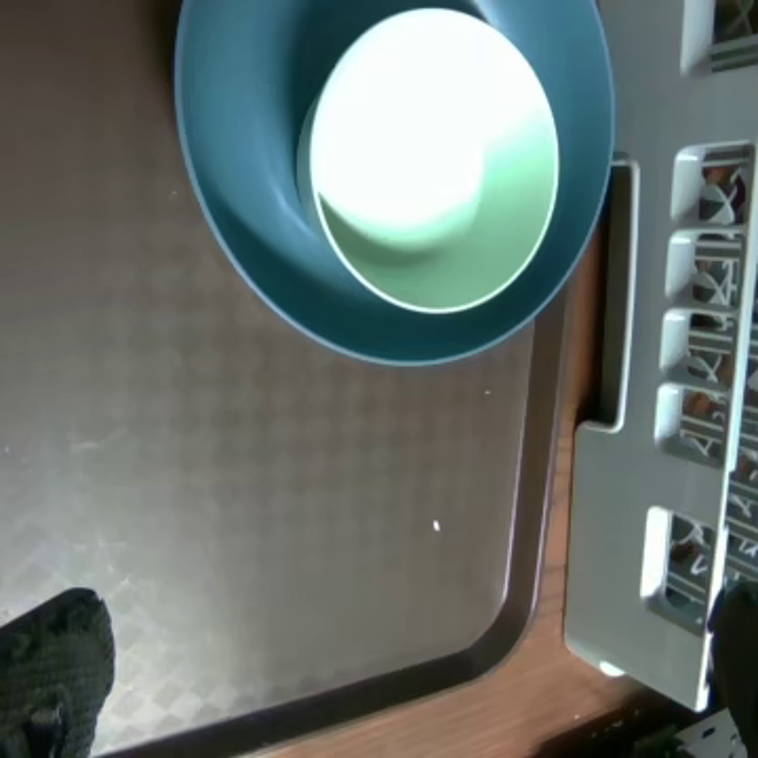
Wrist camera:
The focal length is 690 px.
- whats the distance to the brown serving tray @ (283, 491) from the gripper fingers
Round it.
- 24 centimeters
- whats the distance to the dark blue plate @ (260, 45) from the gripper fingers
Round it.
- 25 centimeters
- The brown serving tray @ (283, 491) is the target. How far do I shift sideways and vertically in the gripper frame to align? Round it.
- left 6 centimeters / down 12 centimeters
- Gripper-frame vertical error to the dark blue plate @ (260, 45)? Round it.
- up 7 centimeters
